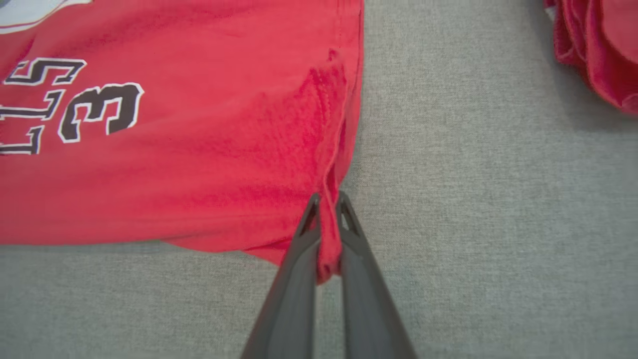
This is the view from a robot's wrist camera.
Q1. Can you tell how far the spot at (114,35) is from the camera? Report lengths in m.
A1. 0.190

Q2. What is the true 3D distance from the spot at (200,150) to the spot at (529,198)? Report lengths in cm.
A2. 19.6

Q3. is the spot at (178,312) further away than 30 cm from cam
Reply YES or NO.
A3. NO

